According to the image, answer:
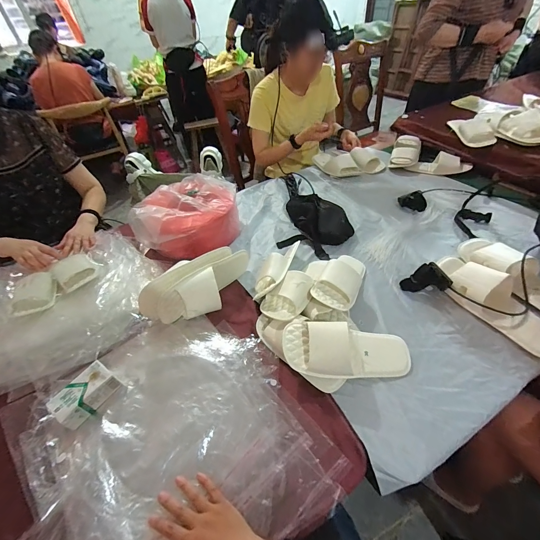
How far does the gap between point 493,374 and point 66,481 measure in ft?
2.521

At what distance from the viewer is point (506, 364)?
0.544 meters

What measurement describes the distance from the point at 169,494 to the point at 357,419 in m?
0.332

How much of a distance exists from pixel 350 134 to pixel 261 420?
107.9 centimetres

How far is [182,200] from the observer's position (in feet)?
2.596

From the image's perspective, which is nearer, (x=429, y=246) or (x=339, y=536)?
(x=339, y=536)

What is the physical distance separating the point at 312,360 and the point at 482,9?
1.430m

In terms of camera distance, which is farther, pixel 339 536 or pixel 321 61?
pixel 321 61

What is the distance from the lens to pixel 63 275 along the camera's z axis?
74.2 cm

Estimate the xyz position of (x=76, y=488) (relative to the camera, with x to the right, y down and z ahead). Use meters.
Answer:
(-0.304, 0.343, 0.439)

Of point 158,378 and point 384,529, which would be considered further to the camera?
point 384,529

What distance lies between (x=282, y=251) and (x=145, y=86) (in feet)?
7.281

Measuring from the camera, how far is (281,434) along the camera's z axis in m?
0.488

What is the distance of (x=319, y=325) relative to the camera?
1.761 ft

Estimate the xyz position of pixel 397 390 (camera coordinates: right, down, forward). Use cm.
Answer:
(24.2, 22.9, 53.3)

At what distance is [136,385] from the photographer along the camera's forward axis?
561 mm

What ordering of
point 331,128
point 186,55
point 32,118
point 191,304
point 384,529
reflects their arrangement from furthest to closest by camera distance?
point 186,55 > point 331,128 > point 32,118 > point 384,529 > point 191,304

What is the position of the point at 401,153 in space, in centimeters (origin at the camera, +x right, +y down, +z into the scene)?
(49.3, -43.5, 105.0)

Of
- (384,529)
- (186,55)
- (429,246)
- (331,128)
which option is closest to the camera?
(429,246)

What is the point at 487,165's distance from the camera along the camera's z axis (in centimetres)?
94.0

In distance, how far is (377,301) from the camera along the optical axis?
672mm

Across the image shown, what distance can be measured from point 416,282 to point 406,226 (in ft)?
0.753

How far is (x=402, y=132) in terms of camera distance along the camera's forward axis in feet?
3.808
